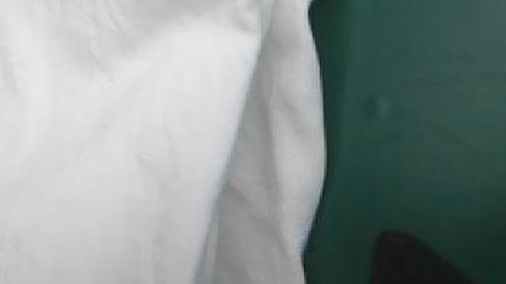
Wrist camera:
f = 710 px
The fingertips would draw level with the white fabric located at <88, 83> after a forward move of 10.5 centimetres.
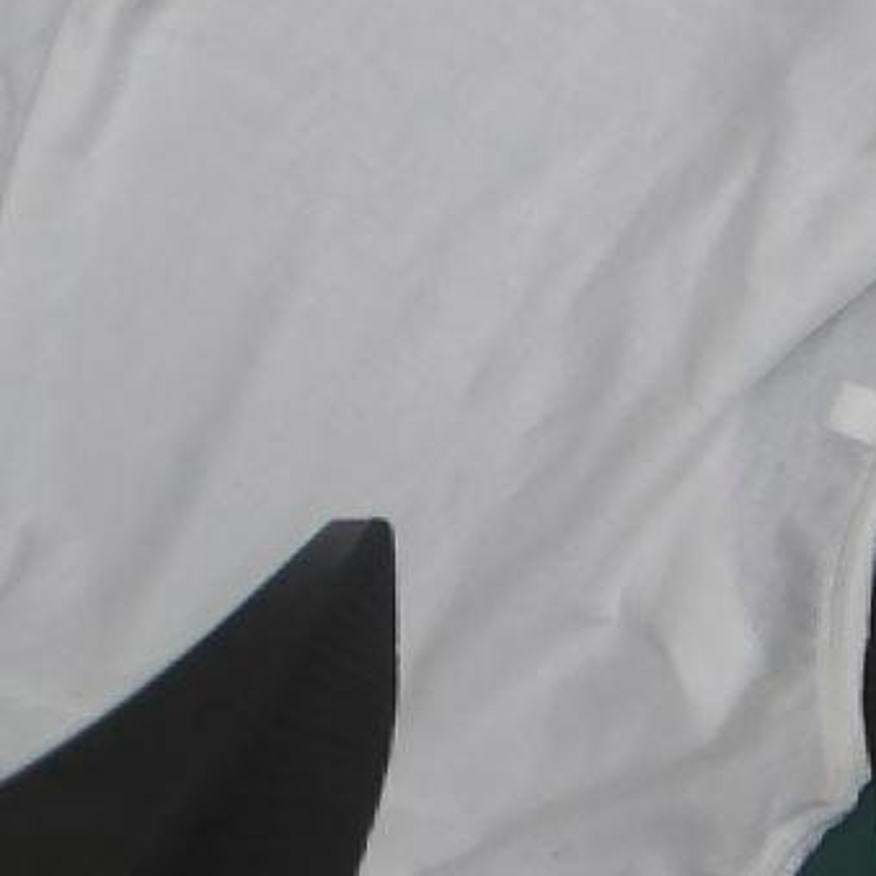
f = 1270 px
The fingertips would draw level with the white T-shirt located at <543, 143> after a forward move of 31.2 centimetres.
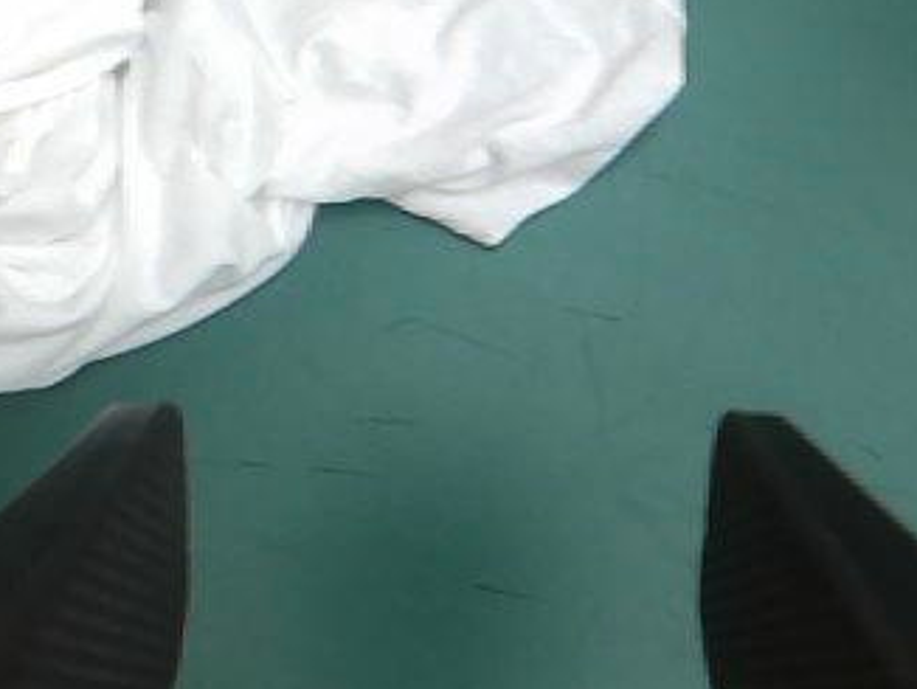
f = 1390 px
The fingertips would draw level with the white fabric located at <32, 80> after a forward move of 25.7 centimetres.
